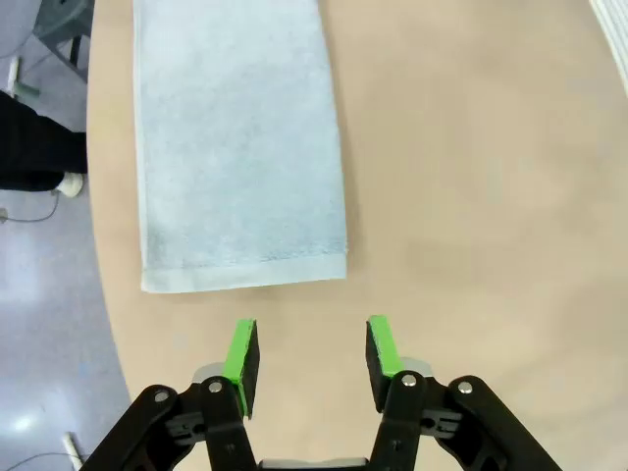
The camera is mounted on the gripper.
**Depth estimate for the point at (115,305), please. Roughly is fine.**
30 cm

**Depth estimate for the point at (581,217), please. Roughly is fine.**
28 cm

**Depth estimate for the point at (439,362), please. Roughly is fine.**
29 cm

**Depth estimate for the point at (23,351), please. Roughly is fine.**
129 cm

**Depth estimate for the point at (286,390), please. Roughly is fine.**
30 cm

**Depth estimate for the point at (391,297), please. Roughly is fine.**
29 cm

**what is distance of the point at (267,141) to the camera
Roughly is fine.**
29 cm

